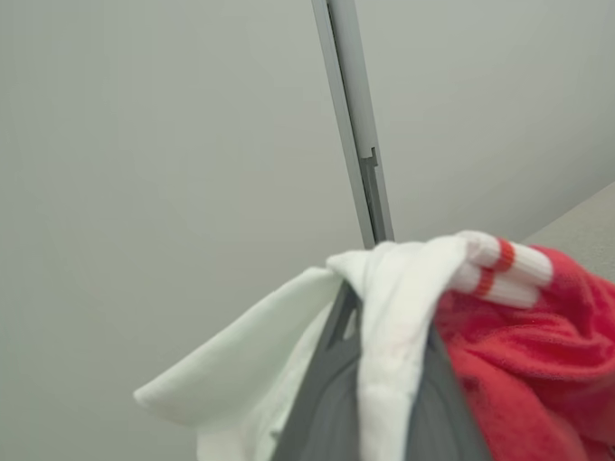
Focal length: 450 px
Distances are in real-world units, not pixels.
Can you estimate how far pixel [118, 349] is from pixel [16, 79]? 0.335 m
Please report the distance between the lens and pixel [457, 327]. 0.088 m
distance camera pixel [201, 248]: 0.658 m
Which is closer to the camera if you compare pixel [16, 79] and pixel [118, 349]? pixel [16, 79]
